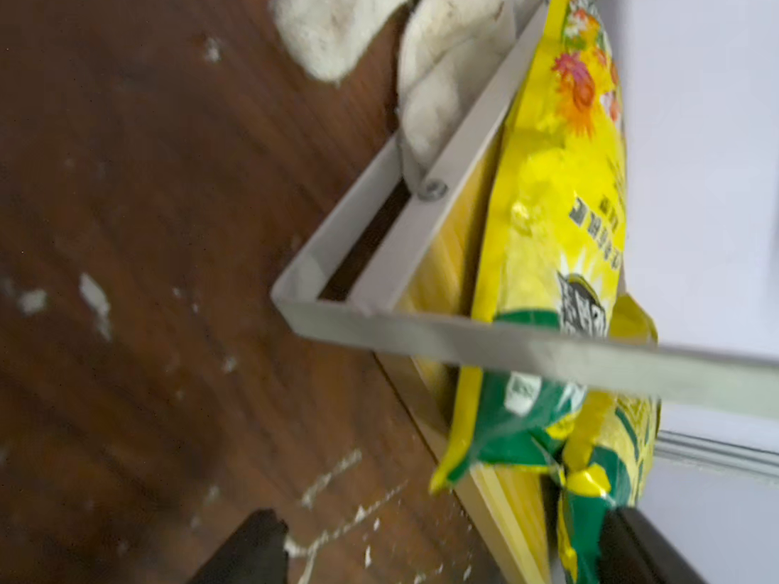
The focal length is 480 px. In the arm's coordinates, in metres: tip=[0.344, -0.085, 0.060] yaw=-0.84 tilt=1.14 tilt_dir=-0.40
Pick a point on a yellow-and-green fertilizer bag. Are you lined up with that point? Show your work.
Yellow-and-green fertilizer bag: pixel (555, 207)
Going straight down, the gripper lands at: (267, 477)
Offset right in the image ≈ 0.055 m
Offset up in the image ≈ 0.062 m
Image right, in the arm's axes = (cos(yaw), sin(yaw)) = (cos(-0.84), sin(-0.84)) = (0.667, -0.745)
Image up, in the arm's axes = (-sin(yaw), cos(yaw)) = (0.745, 0.667)
Move = offset right × image right + offset up × image up = 0.055 × (0.667, -0.745) + 0.062 × (0.745, 0.667) = (0.083, 0.000) m
Goal = tip + move = (0.344, -0.085) + (0.083, 0.000) = (0.427, -0.085) m
Distance to move = √(0.083² + 0.000²) = 0.083 m
Lined up (within 0.02 m)? 0.083 ≥ 0.02, so no
